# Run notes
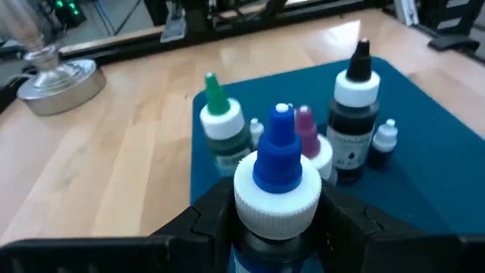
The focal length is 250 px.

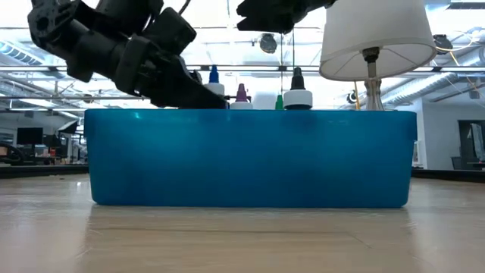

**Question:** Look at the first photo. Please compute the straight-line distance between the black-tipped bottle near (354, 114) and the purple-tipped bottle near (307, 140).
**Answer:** 6.3 centimetres

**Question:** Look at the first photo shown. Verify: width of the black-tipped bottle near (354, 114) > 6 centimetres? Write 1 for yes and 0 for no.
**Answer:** 0

